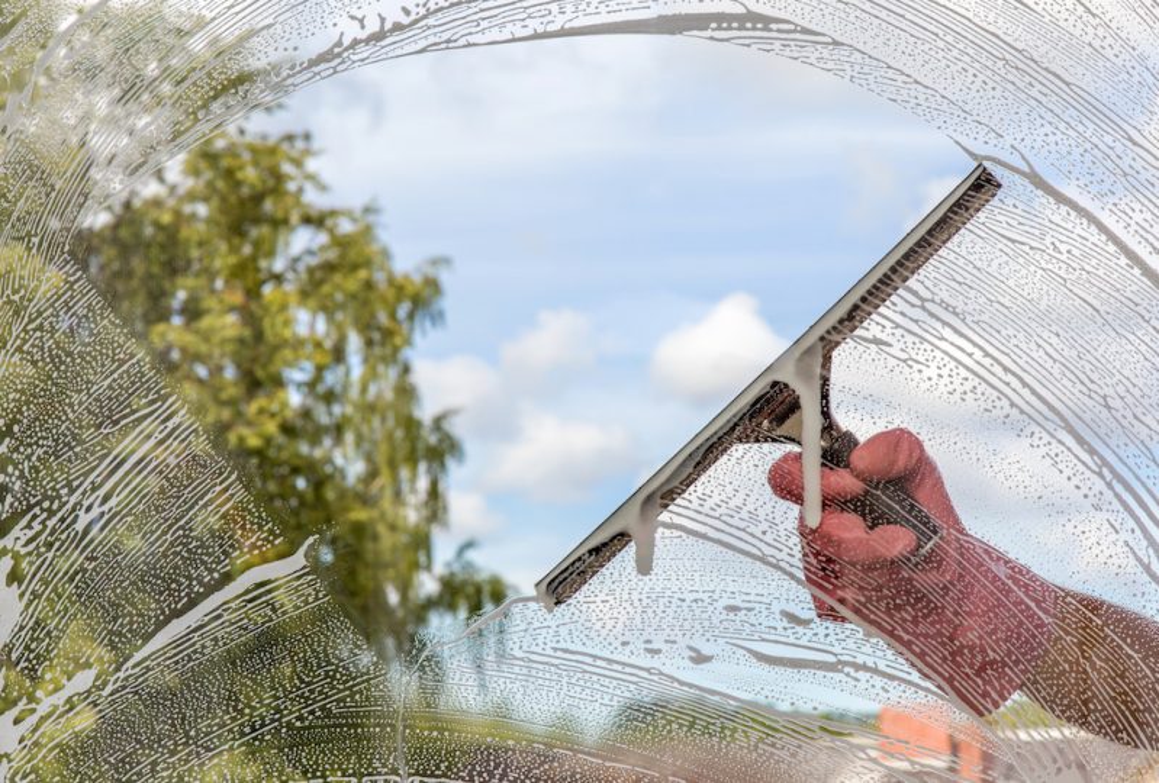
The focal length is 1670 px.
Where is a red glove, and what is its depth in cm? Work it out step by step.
Pixel: (926, 595)
Opposite edges: (792, 453), (1024, 676)
Span in pixels = sqrt((1024 - 792)**2 + (676 - 453)**2) = 322 px
Physical span ~ 17.9 cm
Depth = focal length * physical span / span in pixels = 1670 * 17.9 / 322 = 92.8 cm
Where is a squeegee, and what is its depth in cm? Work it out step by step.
Pixel: (784, 413)
Opposite edges: (549, 605), (997, 187)
Span in pixels = sqrt((997 - 549)**2 + (605 - 187)**2) = 613 px
Physical span ~ 34.1 cm
Depth = focal length * physical span / span in pixels = 1670 * 34.1 / 613 = 92.9 cm
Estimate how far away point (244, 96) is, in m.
1.001
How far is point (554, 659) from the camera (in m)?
0.948
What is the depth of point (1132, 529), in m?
0.914
